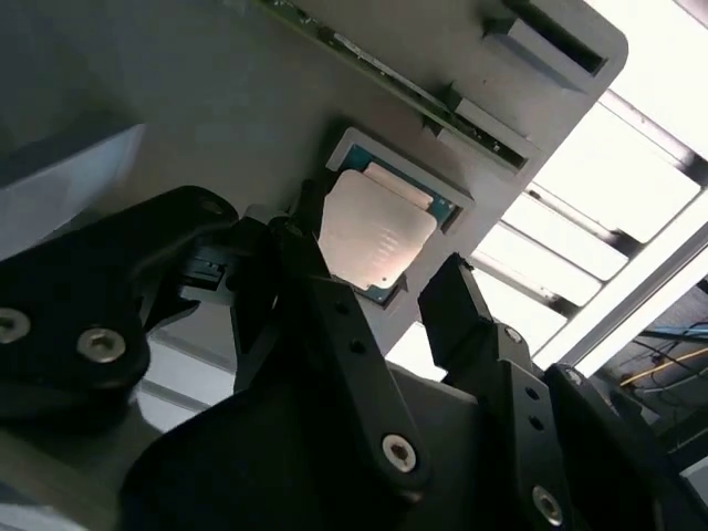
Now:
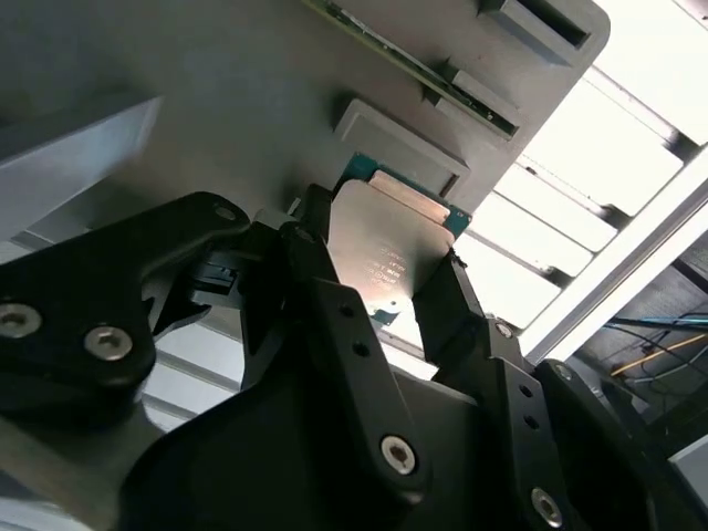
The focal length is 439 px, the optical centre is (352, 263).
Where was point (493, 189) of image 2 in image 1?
[500, 220]
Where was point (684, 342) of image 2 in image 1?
[693, 353]
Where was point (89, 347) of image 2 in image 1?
on the gripper
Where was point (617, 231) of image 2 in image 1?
[629, 259]
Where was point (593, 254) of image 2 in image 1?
[602, 283]
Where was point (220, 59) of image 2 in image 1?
[208, 84]
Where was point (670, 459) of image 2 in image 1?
[682, 473]
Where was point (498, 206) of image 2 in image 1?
[504, 237]
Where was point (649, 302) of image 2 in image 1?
hidden
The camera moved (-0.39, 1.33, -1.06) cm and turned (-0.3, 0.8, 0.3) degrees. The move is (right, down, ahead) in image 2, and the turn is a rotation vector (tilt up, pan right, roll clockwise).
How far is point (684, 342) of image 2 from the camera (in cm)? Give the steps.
Match in image 1: (693, 353)
Lens distortion: small
With the camera's turn undone = (693, 353) rotated by (0.3, -0.8, -0.3) degrees = (683, 348)
Parallax in y = 348 - 342 = 6 px, too small to triangulate
Depth ~ 127.8 cm
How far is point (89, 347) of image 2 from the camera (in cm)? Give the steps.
Match in image 1: it moves with the camera, so can't triangulate
Depth ~ 6.0 cm
